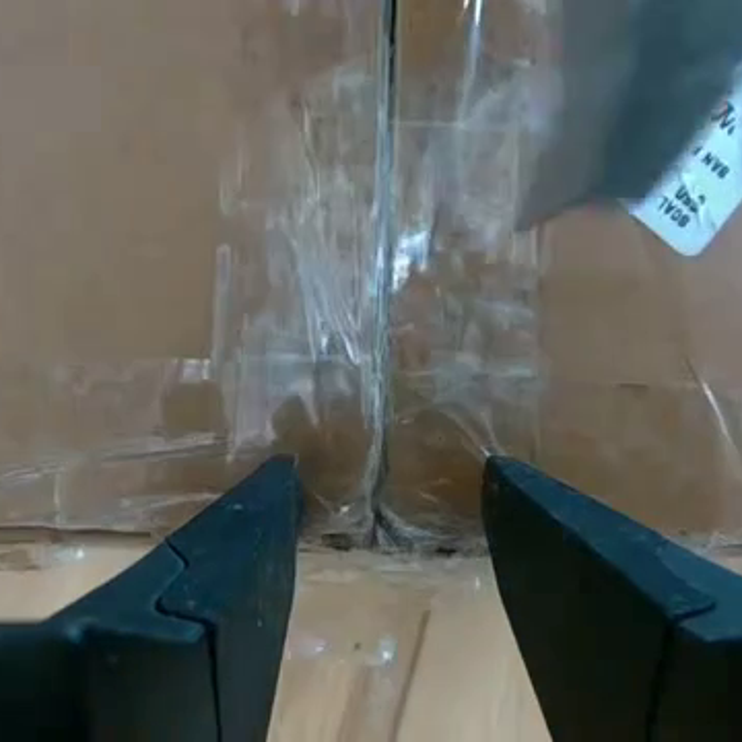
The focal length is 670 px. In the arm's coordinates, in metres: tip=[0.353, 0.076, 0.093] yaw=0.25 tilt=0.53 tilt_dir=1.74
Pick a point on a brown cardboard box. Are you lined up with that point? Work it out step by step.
Brown cardboard box: pixel (740, 402)
Going straight down, the gripper lands at: (382, 494)
Error right in the picture ~ 0.079 m
Error up in the picture ~ 0.019 m
Picture right, in the arm's axes = (cos(yaw), sin(yaw)) = (cos(0.25), sin(0.25)) = (0.969, 0.247)
Picture up, in the arm's axes = (-sin(yaw), cos(yaw)) = (-0.247, 0.969)
Move = error right * picture right + error up * picture up = 0.079 * (0.969, 0.247) + 0.019 * (-0.247, 0.969) = (0.072, 0.038) m
Target = tip + move = (0.353, 0.076) + (0.072, 0.038) = (0.425, 0.114) m
Length of the move = sqrt(0.072**2 + 0.038**2) = 0.081 m
Lined up (within 0.02 m)? 0.081 >= 0.02, so no
